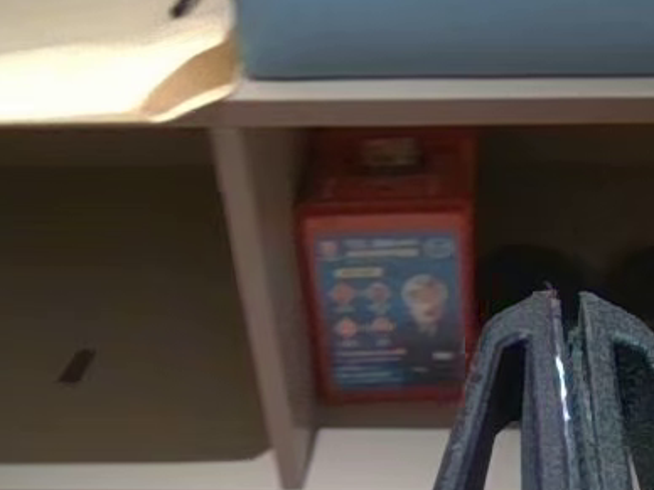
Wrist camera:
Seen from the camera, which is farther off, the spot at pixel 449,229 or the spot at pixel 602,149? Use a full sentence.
Ranking the spot at pixel 449,229 and the spot at pixel 602,149 by depth, the farther comes out as the spot at pixel 602,149.
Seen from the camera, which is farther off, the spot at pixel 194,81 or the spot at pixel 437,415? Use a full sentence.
Ranking the spot at pixel 194,81 and the spot at pixel 437,415 by depth, the farther comes out as the spot at pixel 437,415.
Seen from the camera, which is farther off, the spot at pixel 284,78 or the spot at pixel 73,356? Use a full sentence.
Ranking the spot at pixel 284,78 and the spot at pixel 73,356 by depth, the farther comes out as the spot at pixel 73,356.
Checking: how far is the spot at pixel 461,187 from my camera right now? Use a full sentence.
The z-distance from the camera to the spot at pixel 461,187 is 88.5 cm.
